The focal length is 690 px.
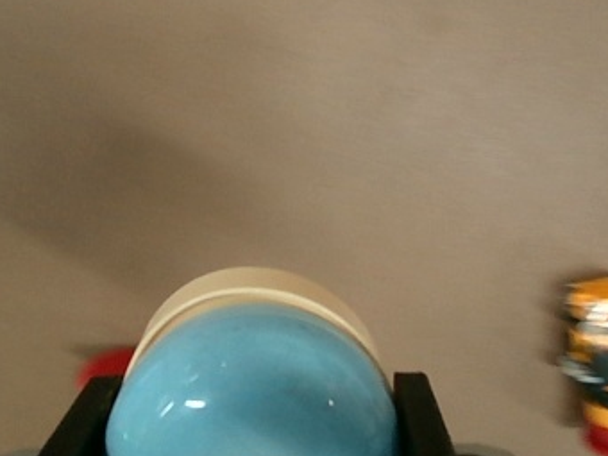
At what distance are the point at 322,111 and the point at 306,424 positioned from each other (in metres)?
0.192

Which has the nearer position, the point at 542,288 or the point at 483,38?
the point at 483,38

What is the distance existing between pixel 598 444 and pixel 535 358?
45 mm

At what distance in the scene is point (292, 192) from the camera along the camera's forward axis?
0.309 metres

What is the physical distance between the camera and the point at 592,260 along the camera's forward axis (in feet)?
1.072

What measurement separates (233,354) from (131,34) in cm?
19.5

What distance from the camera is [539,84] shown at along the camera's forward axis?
0.304m

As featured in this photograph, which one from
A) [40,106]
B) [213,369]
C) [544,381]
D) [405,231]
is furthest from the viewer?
[544,381]

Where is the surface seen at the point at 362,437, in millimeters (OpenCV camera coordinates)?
(11, 38, 133)

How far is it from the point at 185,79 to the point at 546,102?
0.161m

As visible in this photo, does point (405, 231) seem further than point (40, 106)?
Yes

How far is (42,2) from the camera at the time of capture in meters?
0.281

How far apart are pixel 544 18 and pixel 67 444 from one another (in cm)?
25.9

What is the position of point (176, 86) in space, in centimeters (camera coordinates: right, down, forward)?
(-5.5, -6.1, 29.4)

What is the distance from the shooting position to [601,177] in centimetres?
31.7

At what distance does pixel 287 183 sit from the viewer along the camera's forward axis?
1.010ft

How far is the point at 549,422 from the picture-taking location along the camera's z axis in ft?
1.139

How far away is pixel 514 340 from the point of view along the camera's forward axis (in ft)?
1.097

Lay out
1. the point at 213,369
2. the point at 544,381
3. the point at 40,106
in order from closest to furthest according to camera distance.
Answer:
the point at 213,369
the point at 40,106
the point at 544,381

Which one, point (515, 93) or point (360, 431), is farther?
point (515, 93)

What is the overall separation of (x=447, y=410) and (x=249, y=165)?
152 mm

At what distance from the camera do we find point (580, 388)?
1.100ft

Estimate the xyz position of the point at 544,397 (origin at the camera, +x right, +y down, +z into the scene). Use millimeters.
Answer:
(116, 81, 343)
